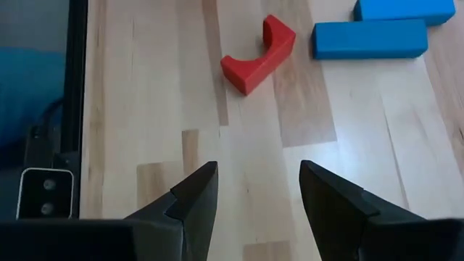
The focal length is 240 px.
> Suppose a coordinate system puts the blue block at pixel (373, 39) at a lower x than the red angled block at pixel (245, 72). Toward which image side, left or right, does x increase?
left
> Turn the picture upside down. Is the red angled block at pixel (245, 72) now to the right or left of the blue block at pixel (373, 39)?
right
